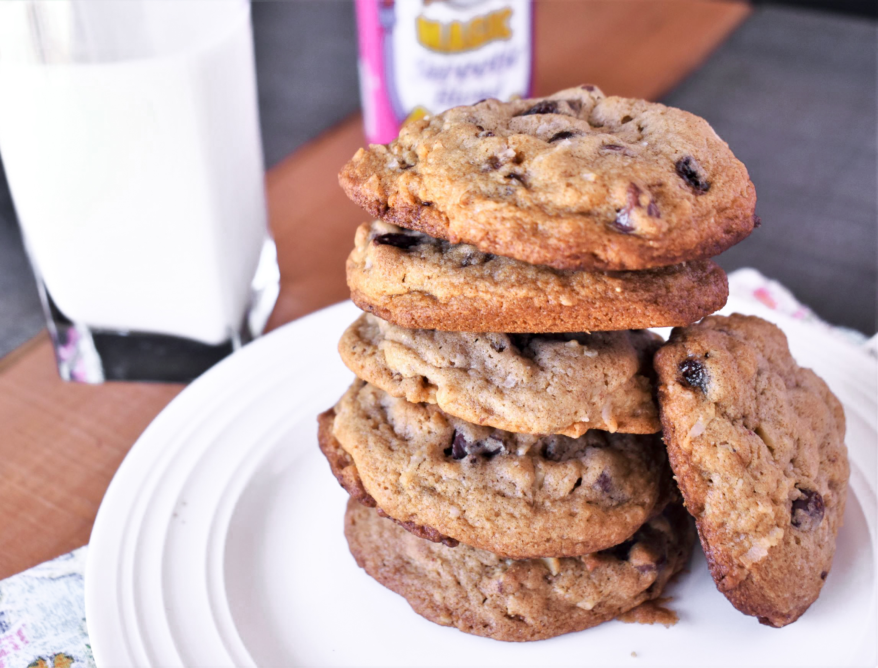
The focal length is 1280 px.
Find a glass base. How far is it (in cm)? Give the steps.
Pixel: (156, 347)
Opposite edges: (57, 362), (270, 312)
Span in pixels = √((270 - 57)² + (362 - 312)²) = 219 px
Real span ≈ 5.6 cm
Distance = focal length · real span / span in pixels = 1280 · 5.6 / 219 = 32.7 cm
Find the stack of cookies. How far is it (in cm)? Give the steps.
Pixel: (569, 376)
Opposite edges: (450, 112), (657, 613)
Span in pixels = √((657 - 450)² + (613 - 112)²) = 542 px
Real span ≈ 10.6 cm
Distance = focal length · real span / span in pixels = 1280 · 10.6 / 542 = 25.0 cm
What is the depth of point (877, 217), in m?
0.43
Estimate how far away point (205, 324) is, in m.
0.33
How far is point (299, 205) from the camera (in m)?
0.40
